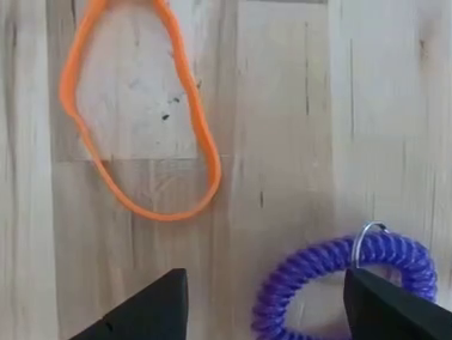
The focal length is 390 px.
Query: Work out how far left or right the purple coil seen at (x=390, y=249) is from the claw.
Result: 3.7 centimeters right
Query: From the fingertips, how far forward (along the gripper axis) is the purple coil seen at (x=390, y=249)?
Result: 1.3 centimeters
